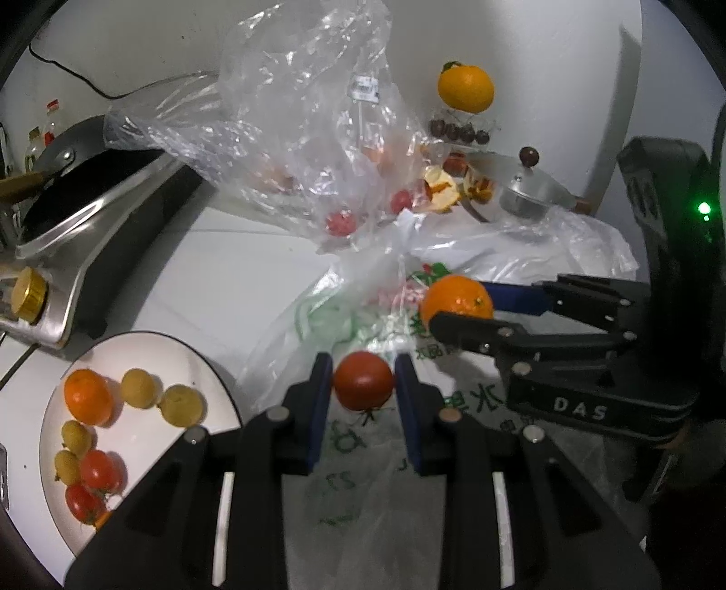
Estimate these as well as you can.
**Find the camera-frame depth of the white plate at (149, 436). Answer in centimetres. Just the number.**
12

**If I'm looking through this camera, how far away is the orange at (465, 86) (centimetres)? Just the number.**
32

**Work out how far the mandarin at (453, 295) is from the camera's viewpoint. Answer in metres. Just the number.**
0.15

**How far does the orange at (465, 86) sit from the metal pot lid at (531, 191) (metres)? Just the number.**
0.21

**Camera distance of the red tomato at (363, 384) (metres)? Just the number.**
0.11

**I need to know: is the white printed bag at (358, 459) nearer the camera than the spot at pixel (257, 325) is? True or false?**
true

